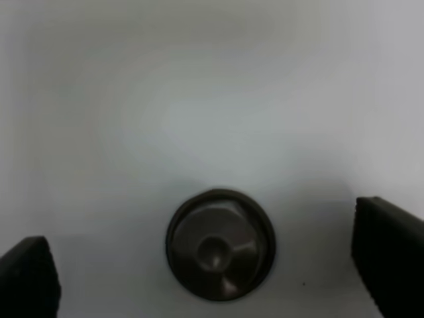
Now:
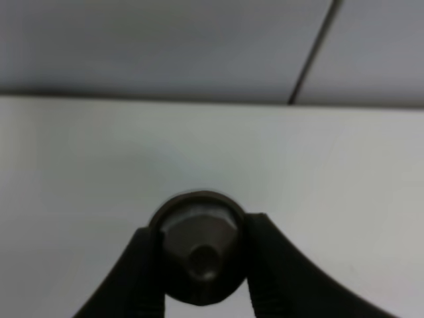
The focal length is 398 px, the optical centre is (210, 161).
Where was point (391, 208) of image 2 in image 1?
out of view
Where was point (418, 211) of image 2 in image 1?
out of view
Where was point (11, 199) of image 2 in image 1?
out of view
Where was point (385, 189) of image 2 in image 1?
out of view
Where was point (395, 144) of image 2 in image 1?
out of view
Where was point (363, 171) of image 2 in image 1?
out of view
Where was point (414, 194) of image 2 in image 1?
out of view
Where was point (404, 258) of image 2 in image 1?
out of view
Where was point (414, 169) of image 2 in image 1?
out of view
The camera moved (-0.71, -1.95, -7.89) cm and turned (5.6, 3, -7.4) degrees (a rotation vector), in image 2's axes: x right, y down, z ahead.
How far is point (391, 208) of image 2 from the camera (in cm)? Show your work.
Match in image 1: out of view, so can't triangulate
Estimated depth: about 23.5 cm
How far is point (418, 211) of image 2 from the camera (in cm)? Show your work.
Match in image 1: out of view, so can't triangulate
Estimated depth: about 23.5 cm
